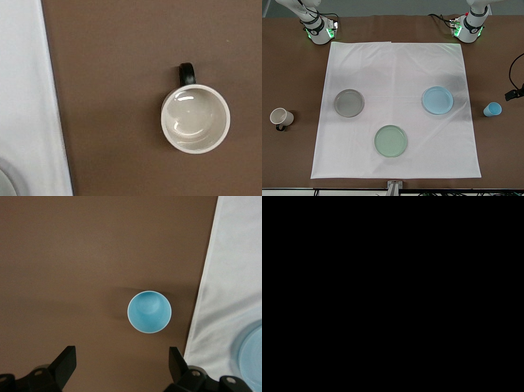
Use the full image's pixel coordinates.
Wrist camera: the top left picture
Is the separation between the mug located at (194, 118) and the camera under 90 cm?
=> yes
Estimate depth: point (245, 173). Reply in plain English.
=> In camera coordinates, point (245, 173) has a depth of 58.8 cm.
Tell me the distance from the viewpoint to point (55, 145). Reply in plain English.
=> From the look of it, point (55, 145) is 59.5 cm from the camera.
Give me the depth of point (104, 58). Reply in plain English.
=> From where the picture was taken, point (104, 58) is about 58.5 cm away.
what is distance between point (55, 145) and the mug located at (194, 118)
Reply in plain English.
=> The estimated distance from the mug located at (194, 118) to point (55, 145) is 22.9 cm.
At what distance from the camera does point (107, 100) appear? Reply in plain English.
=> Relative to the camera, point (107, 100) sits at a depth of 58.9 cm.
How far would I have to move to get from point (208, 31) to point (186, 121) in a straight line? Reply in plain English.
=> Point (186, 121) lies at a distance from point (208, 31) of about 14.8 cm.
